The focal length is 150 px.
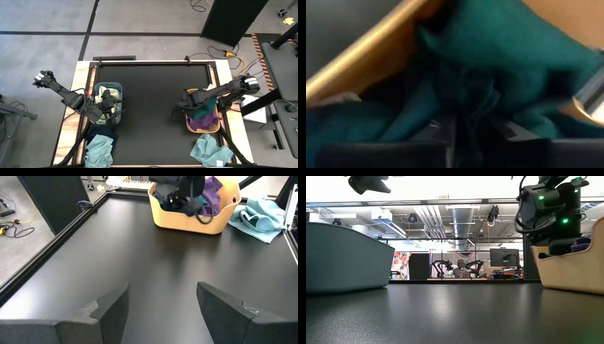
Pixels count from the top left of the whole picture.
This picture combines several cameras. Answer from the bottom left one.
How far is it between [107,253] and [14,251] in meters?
2.034

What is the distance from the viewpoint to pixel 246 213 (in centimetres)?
49.8

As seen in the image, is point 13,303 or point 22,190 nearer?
point 13,303

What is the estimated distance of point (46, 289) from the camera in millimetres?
396

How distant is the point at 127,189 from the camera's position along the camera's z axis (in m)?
0.758

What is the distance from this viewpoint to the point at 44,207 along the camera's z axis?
5.032 feet

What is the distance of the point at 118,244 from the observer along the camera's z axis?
50.2cm

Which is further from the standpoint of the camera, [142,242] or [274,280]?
[142,242]

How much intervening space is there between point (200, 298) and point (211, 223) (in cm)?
43.2

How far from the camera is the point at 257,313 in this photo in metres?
0.062

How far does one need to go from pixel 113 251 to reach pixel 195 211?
27.7 centimetres

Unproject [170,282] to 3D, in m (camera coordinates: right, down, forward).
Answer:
(0.054, 0.055, 0.392)

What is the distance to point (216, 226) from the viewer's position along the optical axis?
0.481m

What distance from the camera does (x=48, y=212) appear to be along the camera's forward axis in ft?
5.180

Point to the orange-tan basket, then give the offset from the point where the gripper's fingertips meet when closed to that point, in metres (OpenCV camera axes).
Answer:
(196, 220), offset (0.135, -0.148, 0.366)

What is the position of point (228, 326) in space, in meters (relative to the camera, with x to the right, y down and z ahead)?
(0.036, 0.030, 0.070)

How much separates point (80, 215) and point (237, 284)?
0.606 metres

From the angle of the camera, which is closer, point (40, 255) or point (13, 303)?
point (13, 303)
